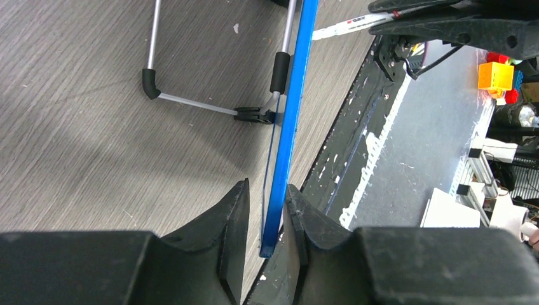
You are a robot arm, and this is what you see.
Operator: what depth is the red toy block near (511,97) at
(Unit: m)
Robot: 0.827 metres
